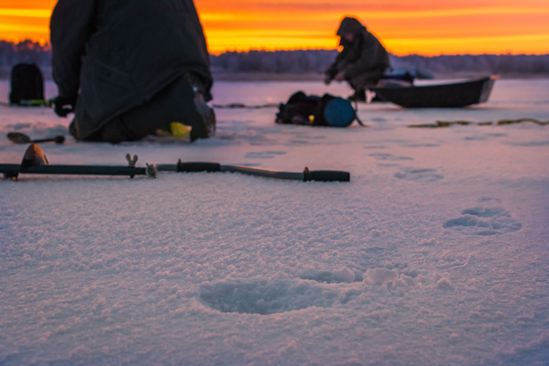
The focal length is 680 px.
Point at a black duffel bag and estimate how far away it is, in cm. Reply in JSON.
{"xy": [317, 111], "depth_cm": 458.5}
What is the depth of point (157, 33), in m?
3.433
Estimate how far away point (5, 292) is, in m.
2.006
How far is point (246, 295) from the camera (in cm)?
201.7
